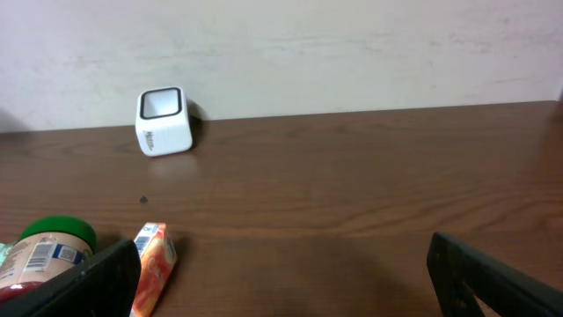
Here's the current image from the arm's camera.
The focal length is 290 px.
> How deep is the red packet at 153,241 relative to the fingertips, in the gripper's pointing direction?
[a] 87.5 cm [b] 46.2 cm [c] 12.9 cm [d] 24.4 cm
c
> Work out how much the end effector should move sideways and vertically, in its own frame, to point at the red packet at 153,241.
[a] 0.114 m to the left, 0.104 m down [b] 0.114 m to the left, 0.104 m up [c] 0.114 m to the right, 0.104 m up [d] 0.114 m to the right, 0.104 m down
a
